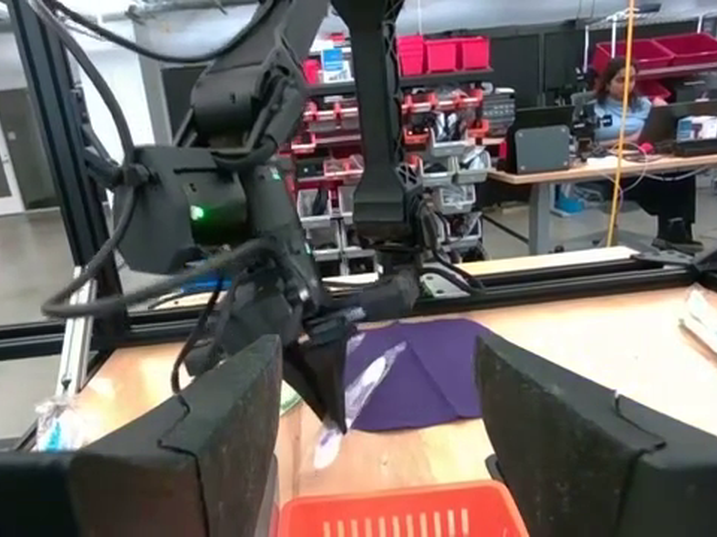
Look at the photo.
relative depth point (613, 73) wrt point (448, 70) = 1.0 metres
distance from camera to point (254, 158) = 0.3 metres
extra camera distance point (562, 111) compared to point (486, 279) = 1.4 metres
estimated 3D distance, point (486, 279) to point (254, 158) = 0.4 metres
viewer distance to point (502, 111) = 2.2 metres
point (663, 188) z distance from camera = 2.8 metres
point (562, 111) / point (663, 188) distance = 1.1 metres
